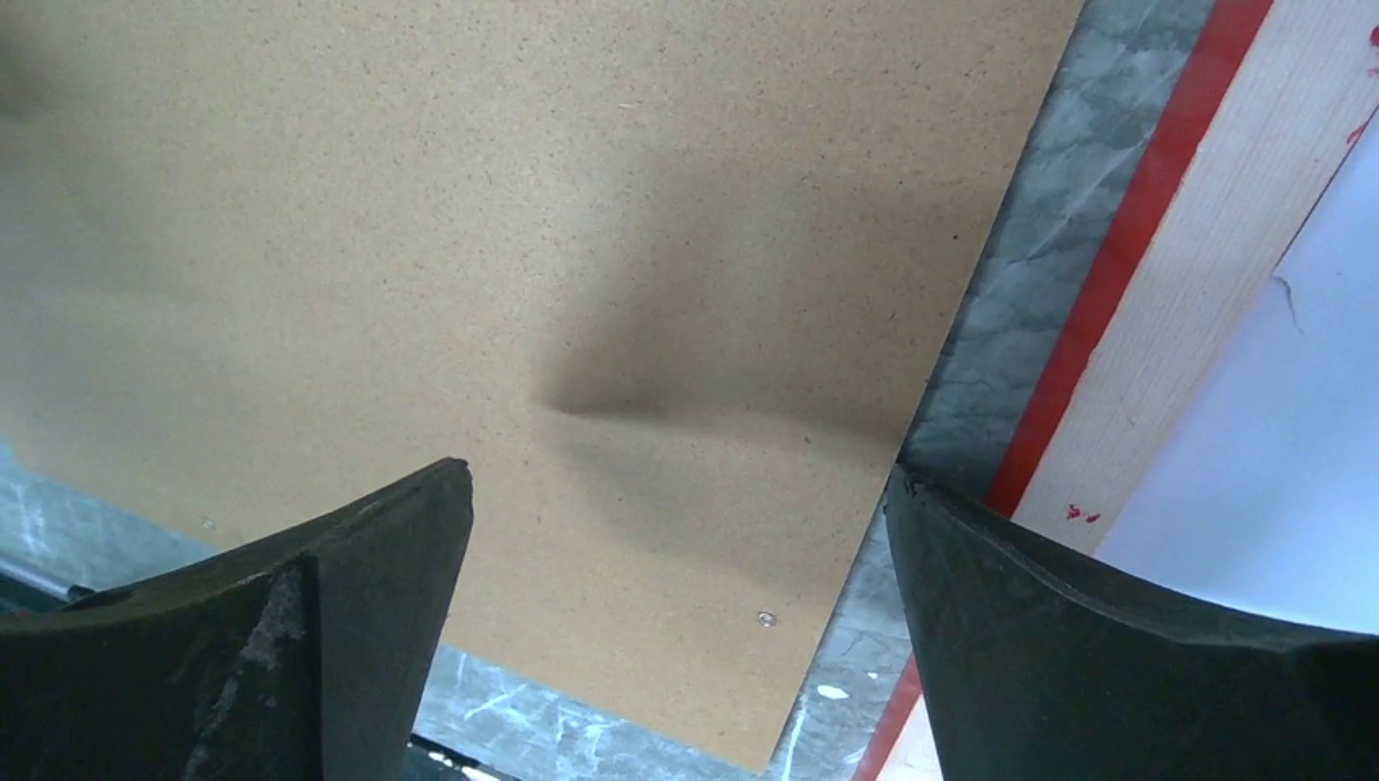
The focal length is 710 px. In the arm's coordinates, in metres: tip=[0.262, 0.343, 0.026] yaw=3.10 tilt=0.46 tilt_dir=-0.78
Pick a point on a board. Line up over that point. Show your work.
Board: pixel (490, 213)
Where the gripper would land: (702, 433)
Error right in the image ≈ -0.047 m
Error up in the image ≈ 0.047 m
Image right, in the arm's axes = (cos(yaw), sin(yaw)) = (cos(3.10), sin(3.10)) = (-0.999, 0.042)
Image up, in the arm's axes = (-sin(yaw), cos(yaw)) = (-0.042, -0.999)
Move = error right × image right + error up × image up = -0.047 × (-0.999, 0.042) + 0.047 × (-0.042, -0.999) = (0.045, -0.049) m
New position = tip + move = (0.262, 0.343) + (0.045, -0.049) = (0.307, 0.294) m
Distance to move = √(0.045² + (-0.049)²) = 0.067 m
Lined up before the move (within 0.02 m)? 0.067 ≥ 0.02, so no
